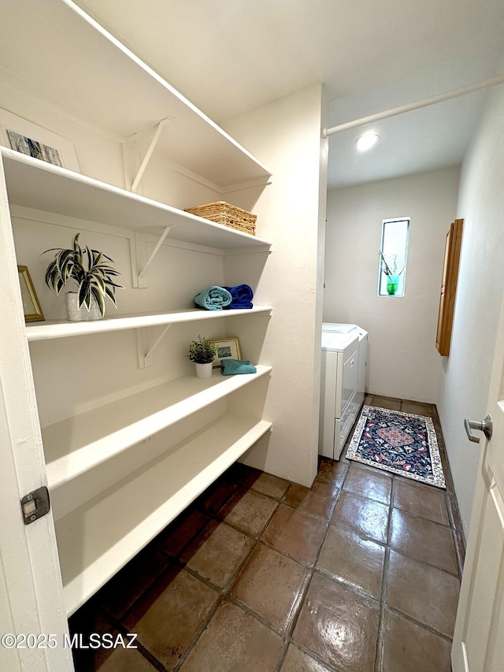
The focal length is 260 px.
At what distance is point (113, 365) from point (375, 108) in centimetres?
224

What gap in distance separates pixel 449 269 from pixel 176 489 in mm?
2698

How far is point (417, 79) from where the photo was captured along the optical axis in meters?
1.48

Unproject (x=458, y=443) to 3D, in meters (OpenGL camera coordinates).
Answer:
(1.37, -0.71, -1.75)

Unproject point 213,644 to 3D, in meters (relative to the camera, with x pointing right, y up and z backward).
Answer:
(-0.15, -1.17, -1.00)

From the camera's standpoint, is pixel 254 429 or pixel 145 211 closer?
pixel 145 211

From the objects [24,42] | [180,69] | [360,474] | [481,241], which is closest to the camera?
[24,42]

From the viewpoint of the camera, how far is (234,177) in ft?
5.53

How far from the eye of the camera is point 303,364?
1689 millimetres

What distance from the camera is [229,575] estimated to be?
1241 millimetres

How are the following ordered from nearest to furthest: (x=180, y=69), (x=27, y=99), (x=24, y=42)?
(x=24, y=42)
(x=27, y=99)
(x=180, y=69)

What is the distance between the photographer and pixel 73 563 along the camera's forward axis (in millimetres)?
912

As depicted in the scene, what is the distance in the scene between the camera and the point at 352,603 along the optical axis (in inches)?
44.6

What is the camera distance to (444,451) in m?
2.18

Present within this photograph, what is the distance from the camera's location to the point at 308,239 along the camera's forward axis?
61.1 inches

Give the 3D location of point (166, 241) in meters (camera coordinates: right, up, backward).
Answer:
(-0.47, 0.52, -1.46)

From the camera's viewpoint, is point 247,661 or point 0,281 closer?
point 0,281

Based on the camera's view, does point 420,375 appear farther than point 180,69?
Yes

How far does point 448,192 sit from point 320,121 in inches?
83.1

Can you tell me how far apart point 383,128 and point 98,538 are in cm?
294

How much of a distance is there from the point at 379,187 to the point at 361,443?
9.11 ft

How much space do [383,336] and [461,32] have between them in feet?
8.33

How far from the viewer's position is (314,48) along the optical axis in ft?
4.08
